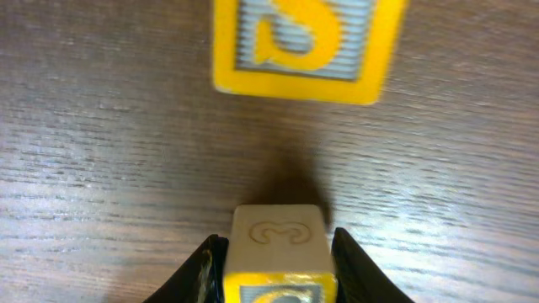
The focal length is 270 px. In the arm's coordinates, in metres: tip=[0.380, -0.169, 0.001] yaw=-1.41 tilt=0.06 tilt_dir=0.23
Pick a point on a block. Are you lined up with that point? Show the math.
Block: pixel (280, 268)
Spot straight below the gripper: (267, 232)
Gap right in the picture ≈ 0.003 m
Gap up in the picture ≈ 0.014 m, after correcting for the viewing angle (in raw pixels, the point is below the landing spot)
Picture right, in the arm's axes = (cos(yaw), sin(yaw)) = (cos(-1.41), sin(-1.41)) = (0.160, -0.987)
Picture up, in the arm's axes = (-sin(yaw), cos(yaw)) = (0.987, 0.160)
Move = gap right × picture right + gap up × picture up = 0.003 × (0.160, -0.987) + 0.014 × (0.987, 0.160) = (0.014, -0.001) m
New position = tip + move = (0.380, -0.169) + (0.014, -0.001) = (0.394, -0.170) m
Length of the move = √(0.014² + (-0.001)²) = 0.014 m
Lined up (within 0.02 m)? 0.014 < 0.02, so yes
